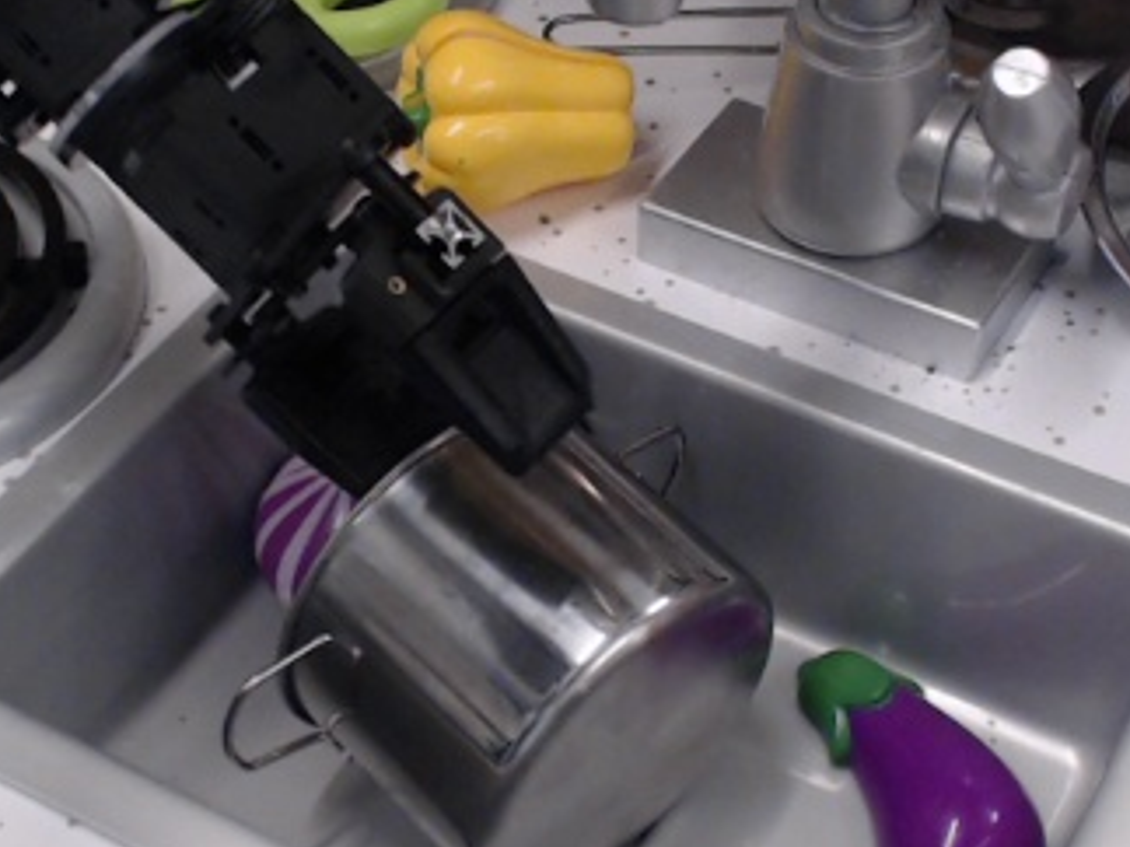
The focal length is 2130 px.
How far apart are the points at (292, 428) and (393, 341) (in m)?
0.062
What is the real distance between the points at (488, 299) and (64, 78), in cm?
9.3
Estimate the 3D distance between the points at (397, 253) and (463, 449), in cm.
8.5
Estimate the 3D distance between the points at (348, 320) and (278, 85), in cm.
4.9
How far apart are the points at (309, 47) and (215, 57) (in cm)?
2.1
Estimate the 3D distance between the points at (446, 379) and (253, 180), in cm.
5.7
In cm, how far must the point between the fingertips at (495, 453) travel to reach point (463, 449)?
3.0
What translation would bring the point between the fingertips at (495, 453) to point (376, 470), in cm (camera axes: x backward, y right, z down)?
-1.7, -2.7, 0.4
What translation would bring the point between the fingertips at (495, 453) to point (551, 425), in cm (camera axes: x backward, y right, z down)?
3.0, 1.2, -0.6
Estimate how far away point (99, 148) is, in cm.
43.0
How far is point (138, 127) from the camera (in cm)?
41.5
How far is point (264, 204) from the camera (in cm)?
42.2
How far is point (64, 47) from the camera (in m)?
0.416
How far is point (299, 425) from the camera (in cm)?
46.0
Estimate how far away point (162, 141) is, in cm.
41.6
